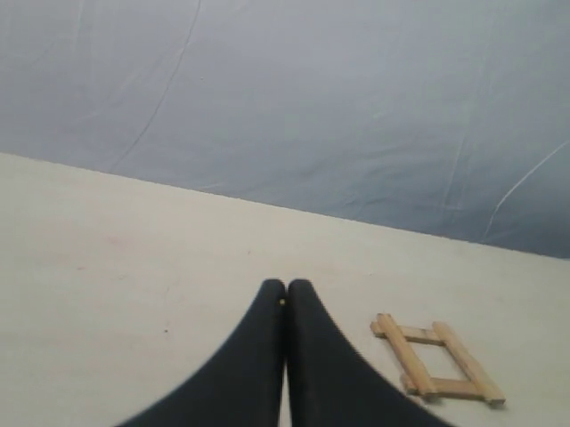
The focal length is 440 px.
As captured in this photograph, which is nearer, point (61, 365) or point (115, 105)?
point (61, 365)

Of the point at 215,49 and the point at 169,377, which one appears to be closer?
the point at 169,377

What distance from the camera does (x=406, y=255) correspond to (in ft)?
2.364

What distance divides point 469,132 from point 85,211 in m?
0.786

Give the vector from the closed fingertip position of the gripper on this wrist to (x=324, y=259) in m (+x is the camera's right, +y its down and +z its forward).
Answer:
(0.057, 0.062, 0.506)

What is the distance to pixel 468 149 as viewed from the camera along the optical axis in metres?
0.977

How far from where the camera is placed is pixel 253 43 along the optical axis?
78.4cm

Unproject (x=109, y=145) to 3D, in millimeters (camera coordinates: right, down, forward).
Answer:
(-313, -87, 790)

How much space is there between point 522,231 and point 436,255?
18.30 inches

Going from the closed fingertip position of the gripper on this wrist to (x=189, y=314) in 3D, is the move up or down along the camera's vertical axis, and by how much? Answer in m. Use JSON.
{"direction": "down", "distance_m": 0.088}

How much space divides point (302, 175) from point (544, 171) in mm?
581

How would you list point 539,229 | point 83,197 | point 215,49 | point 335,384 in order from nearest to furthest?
point 335,384 < point 83,197 < point 215,49 < point 539,229

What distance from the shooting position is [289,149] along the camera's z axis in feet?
2.899

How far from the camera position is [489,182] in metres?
1.022

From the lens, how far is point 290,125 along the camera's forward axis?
86.4 cm

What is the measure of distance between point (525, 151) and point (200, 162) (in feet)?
2.391

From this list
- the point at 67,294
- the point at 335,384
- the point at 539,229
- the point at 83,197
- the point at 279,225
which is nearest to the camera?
the point at 335,384

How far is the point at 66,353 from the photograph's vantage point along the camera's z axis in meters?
0.353

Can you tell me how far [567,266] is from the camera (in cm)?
91.0

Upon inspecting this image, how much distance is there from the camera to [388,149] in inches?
36.86

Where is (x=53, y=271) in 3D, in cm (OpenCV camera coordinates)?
(-22.5, 7.7, 43.4)

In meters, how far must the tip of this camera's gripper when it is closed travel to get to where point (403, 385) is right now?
0.367

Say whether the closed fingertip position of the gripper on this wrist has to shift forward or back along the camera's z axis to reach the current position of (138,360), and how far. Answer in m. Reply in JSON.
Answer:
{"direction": "forward", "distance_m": 0.247}

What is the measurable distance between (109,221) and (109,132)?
29.2 centimetres

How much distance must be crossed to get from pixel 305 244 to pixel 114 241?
0.269m

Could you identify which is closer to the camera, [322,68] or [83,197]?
[83,197]

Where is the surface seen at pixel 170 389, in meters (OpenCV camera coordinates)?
(-0.090, 0.155, 0.351)
